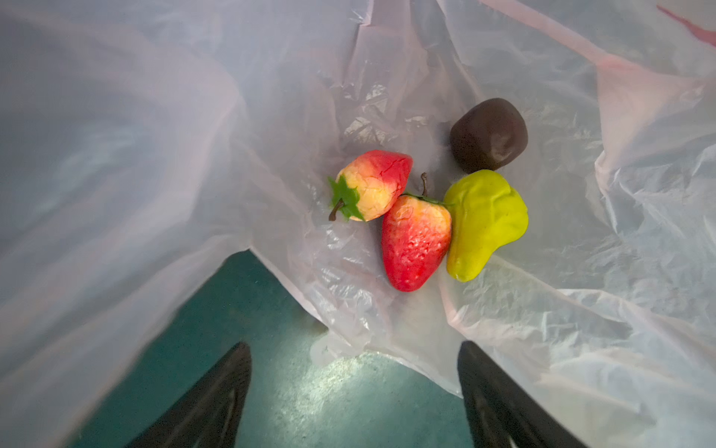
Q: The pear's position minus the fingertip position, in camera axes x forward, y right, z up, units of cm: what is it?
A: (10.8, 10.5, 4.8)
